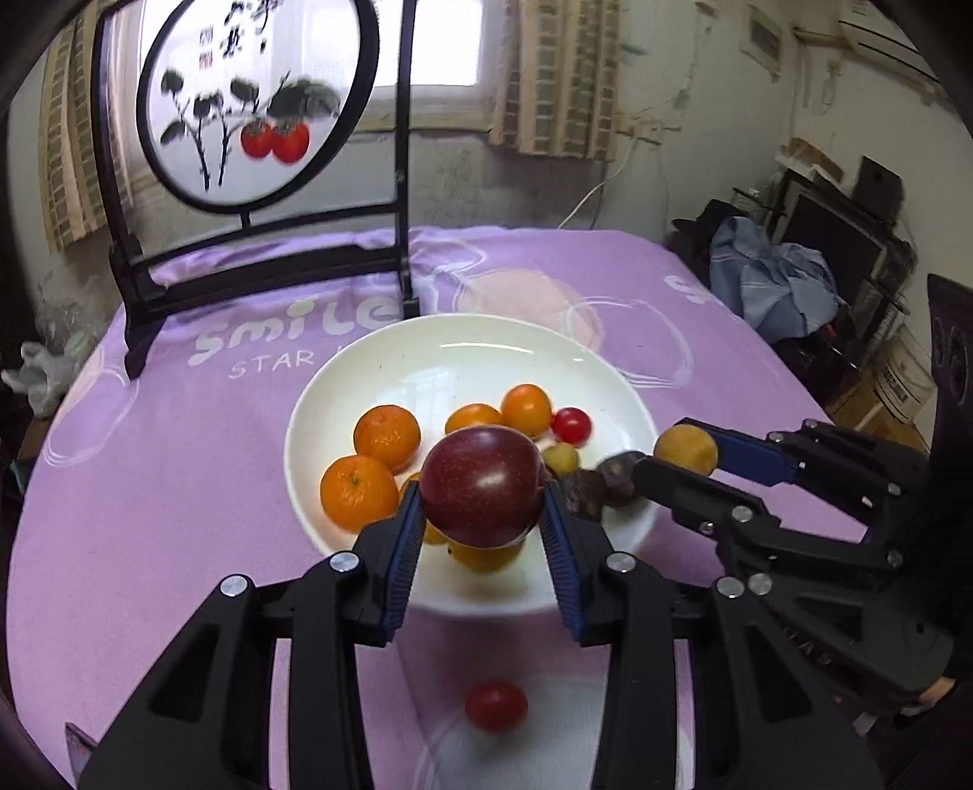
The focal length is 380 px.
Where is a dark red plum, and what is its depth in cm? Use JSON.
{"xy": [483, 484], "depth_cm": 9.6}
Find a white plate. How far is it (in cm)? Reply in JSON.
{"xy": [461, 340], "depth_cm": 32.9}
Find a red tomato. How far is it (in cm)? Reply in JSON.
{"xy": [496, 705], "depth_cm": 13.5}
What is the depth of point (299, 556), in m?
0.199
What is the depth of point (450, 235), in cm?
50.5
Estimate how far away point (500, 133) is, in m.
0.736
